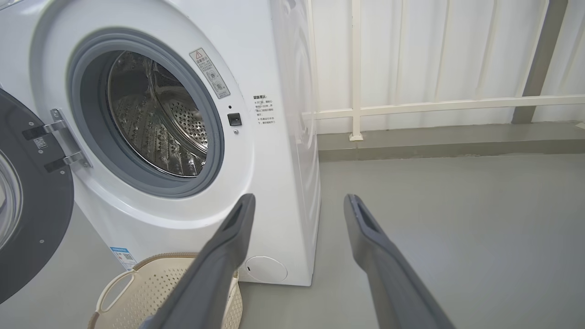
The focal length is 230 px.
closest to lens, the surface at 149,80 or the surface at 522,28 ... The surface at 149,80
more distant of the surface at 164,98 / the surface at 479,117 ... The surface at 479,117
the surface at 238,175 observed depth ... 44cm
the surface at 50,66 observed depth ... 39cm
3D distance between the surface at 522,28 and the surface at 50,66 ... 151cm
